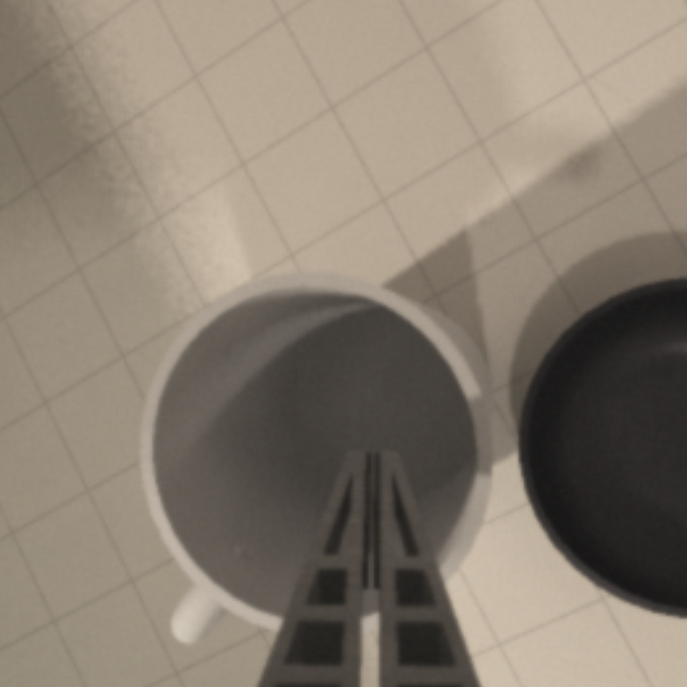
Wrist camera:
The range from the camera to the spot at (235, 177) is 245 millimetres.
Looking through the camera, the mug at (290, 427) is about 228 millimetres away.
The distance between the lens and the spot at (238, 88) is 245 millimetres.
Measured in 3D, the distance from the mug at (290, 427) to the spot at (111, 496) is 87 millimetres.
